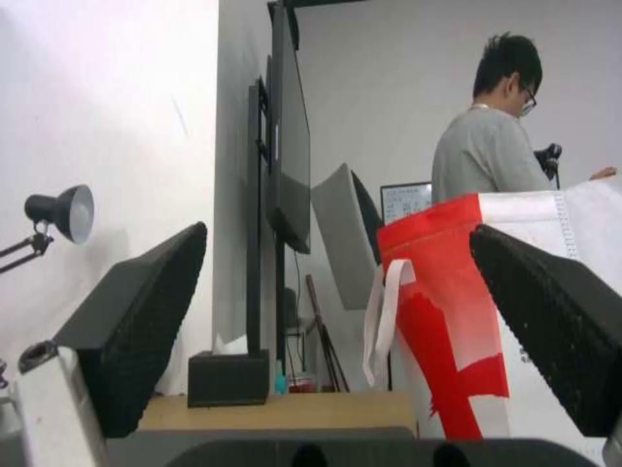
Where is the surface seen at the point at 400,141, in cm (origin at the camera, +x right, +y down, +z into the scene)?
(82.2, -66.8, 298.4)

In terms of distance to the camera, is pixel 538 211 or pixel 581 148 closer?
pixel 538 211

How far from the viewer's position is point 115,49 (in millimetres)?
1084

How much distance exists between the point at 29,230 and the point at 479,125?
154.1cm

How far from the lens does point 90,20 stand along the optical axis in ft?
3.625

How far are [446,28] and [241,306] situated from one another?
2984 millimetres

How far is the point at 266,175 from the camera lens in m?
1.294

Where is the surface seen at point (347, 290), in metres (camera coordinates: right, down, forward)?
(0.225, 0.274, 2.077)

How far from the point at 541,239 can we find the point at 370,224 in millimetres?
1619

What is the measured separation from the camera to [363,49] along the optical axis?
125.07 inches

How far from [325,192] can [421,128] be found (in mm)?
1469

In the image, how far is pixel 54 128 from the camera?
3.511ft

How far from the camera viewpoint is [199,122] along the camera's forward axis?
40.42 inches

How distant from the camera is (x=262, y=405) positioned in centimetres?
81.0

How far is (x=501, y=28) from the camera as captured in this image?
9.713 feet

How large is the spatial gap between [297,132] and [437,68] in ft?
7.506

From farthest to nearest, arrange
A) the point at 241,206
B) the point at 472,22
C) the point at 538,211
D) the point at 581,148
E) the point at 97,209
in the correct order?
the point at 472,22 → the point at 581,148 → the point at 241,206 → the point at 97,209 → the point at 538,211

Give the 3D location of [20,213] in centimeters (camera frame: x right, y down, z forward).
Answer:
(-98.7, -5.4, 104.5)

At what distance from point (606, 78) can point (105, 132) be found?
376.7 cm

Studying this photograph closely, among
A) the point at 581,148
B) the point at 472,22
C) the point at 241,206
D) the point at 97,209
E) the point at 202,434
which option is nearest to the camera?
the point at 202,434

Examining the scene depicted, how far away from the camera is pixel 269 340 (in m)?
1.460

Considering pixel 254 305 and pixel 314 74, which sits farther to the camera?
pixel 314 74

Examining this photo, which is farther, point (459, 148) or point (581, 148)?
point (581, 148)
